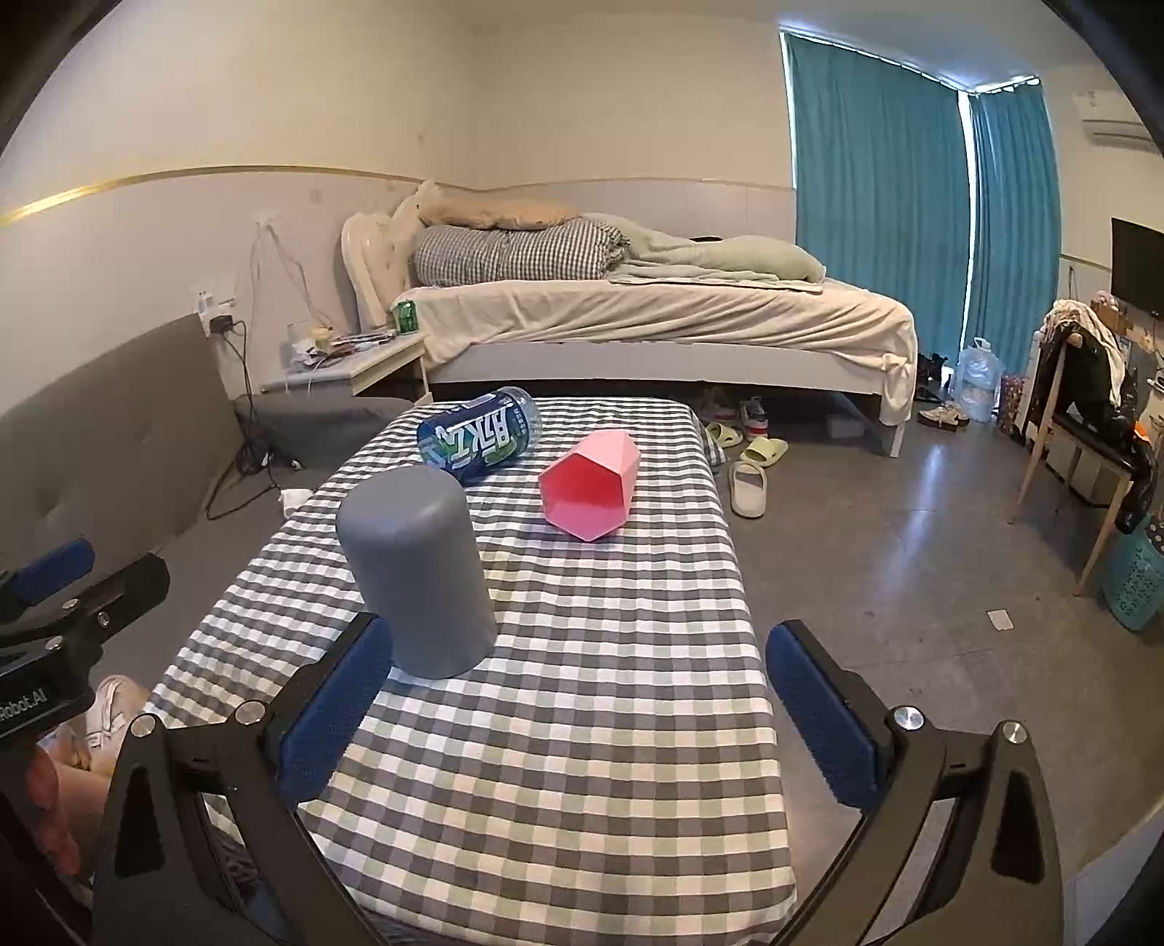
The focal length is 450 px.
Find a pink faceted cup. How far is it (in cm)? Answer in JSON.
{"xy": [591, 485], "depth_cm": 31.1}
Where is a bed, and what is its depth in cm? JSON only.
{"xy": [655, 321], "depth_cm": 140.9}
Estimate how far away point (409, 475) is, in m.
0.217
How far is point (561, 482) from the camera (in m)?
0.317
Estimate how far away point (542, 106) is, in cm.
218.2
